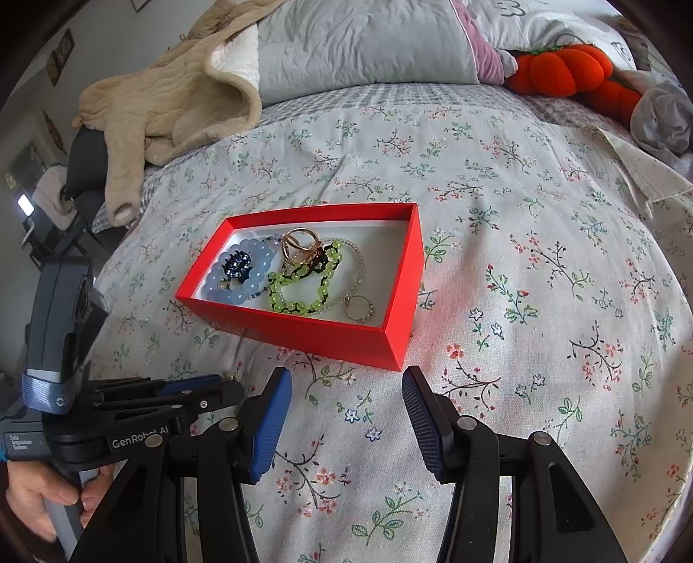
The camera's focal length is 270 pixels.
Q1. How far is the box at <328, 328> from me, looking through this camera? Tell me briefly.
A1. Estimated at 13 cm.

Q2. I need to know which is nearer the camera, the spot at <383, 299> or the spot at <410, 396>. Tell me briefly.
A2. Should be the spot at <410, 396>.

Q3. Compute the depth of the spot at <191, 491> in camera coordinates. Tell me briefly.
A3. It's roughly 14 cm from the lens.

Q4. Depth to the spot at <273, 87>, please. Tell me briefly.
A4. Estimated at 53 cm.

